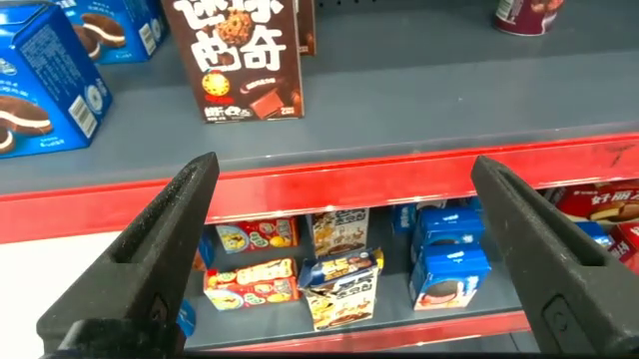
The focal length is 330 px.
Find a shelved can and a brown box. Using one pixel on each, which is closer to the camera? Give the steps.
Shelved can: pixel (524, 16), depth: about 37.4 cm
Brown box: pixel (238, 45), depth: about 24.2 cm
Comparison: 24.2 < 37.4
Answer: brown box
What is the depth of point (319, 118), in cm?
28.5
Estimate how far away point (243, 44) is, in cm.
24.2
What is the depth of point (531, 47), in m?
0.359
